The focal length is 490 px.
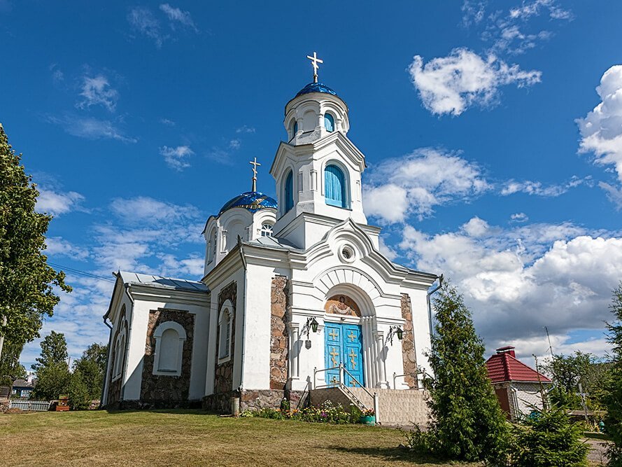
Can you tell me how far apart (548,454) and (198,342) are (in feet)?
54.9

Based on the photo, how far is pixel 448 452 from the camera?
25.2 feet

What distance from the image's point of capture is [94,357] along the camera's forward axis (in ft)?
211

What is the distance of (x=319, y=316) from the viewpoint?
17349 mm

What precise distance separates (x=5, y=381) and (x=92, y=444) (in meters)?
42.8

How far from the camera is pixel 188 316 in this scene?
21.1m

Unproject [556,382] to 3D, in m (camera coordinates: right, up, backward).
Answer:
(3.56, -2.16, -7.11)

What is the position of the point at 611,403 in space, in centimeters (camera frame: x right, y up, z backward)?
(366, -207, -599)

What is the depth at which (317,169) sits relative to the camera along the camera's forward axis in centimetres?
2080

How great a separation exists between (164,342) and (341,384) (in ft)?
29.2

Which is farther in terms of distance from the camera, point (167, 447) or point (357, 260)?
point (357, 260)

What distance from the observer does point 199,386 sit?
2030cm

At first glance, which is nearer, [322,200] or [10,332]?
[10,332]

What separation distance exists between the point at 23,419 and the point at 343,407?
10.7 metres

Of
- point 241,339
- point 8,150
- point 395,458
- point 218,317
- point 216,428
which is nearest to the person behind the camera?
point 395,458

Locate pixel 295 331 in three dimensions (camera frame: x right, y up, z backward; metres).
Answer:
(-0.53, -3.37, -16.76)

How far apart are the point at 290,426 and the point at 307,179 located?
36.4 feet

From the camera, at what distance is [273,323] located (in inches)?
660

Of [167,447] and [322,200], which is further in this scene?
[322,200]

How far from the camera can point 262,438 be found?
979 cm

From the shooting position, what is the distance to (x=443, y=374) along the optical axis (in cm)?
838

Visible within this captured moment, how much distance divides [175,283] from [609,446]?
1914 cm

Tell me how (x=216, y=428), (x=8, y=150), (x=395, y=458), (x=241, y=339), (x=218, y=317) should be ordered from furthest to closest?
(x=218, y=317) > (x=241, y=339) > (x=8, y=150) > (x=216, y=428) > (x=395, y=458)
